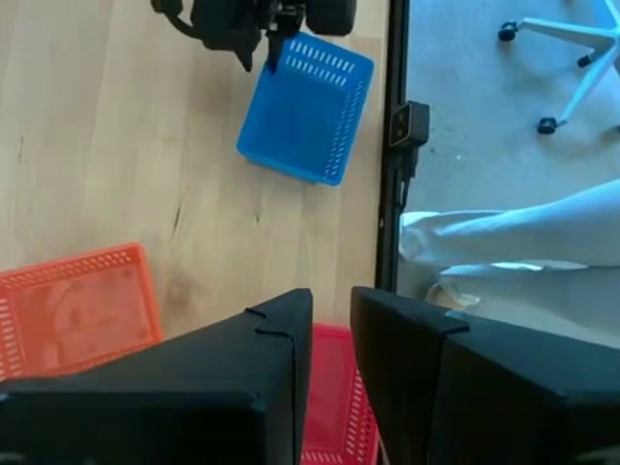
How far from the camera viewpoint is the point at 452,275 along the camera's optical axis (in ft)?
4.337

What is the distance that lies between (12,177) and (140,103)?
0.499 ft

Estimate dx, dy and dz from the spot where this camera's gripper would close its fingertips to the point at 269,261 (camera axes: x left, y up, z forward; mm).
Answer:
(52, -13, 370)

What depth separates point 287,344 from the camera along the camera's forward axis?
0.069 meters

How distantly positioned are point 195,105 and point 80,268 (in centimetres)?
21.8

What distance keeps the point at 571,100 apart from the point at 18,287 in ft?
6.782

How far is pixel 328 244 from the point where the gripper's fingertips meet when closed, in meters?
0.394

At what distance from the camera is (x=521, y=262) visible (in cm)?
106.6

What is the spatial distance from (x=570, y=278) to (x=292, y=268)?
76.6 cm

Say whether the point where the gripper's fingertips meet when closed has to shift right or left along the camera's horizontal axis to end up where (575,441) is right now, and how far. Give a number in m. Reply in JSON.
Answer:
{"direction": "right", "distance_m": 0.020}

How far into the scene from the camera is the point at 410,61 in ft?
5.263

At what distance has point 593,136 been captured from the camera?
5.954 ft

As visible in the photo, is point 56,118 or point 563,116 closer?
point 56,118

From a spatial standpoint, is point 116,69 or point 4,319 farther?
point 116,69

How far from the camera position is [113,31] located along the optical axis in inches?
17.91

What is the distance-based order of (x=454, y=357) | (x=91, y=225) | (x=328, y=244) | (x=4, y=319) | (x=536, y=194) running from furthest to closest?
(x=536, y=194), (x=328, y=244), (x=91, y=225), (x=4, y=319), (x=454, y=357)

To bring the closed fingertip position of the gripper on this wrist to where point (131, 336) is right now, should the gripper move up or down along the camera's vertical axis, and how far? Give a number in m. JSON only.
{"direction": "down", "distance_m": 0.088}

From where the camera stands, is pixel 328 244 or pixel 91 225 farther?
pixel 328 244

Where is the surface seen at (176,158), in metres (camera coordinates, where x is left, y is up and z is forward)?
(0.150, 0.083, 0.461)

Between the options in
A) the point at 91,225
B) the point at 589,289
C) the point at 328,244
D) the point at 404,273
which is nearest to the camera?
the point at 91,225

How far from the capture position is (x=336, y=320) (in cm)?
49.6

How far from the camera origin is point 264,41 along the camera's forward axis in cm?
50.6

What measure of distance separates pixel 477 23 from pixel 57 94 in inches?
68.91

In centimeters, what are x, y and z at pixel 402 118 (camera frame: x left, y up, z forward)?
(-11.0, 13.8, 51.1)

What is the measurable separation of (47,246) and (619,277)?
0.990 m

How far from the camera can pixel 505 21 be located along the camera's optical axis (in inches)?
69.88

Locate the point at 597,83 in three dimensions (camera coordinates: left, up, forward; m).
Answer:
(-1.160, 0.604, 1.746)
